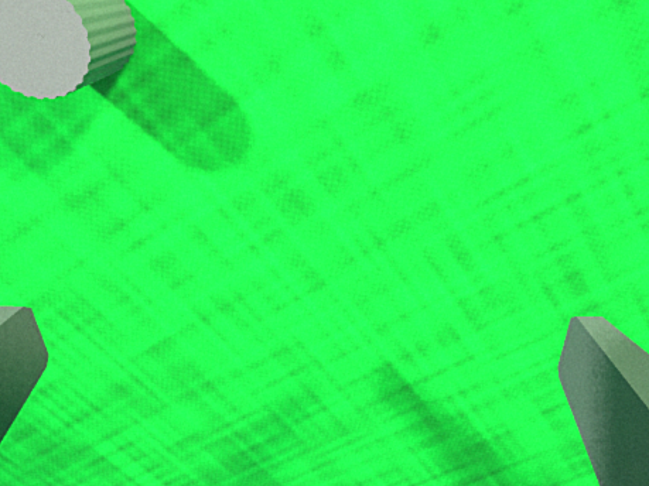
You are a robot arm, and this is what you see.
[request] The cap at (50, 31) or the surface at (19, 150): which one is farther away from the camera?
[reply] The surface at (19, 150).
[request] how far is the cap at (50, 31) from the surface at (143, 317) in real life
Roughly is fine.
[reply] About 10 cm.
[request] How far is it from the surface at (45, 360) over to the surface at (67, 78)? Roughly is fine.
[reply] About 6 cm.
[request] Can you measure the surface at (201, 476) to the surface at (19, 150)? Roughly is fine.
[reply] About 14 cm.
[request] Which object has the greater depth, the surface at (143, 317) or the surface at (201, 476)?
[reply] The surface at (201, 476).
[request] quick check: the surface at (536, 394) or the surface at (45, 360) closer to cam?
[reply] The surface at (45, 360).
